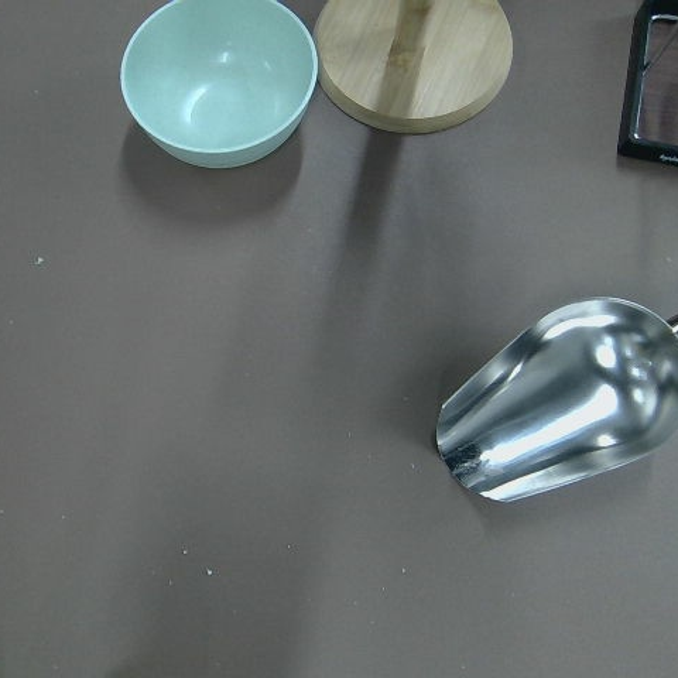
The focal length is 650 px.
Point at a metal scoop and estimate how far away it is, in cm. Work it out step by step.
Pixel: (565, 403)
Endpoints: (550, 314), (605, 472)
Size in the image = √((605 - 550)² + (472 - 314)²) = 167 px
Actual size ≈ 9.9 cm
Depth = focal length × actual size / size in the image = 650 × 9.9 / 167 = 38.5 cm
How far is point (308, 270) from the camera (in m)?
0.46
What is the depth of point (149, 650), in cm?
39.2
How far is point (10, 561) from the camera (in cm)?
41.3
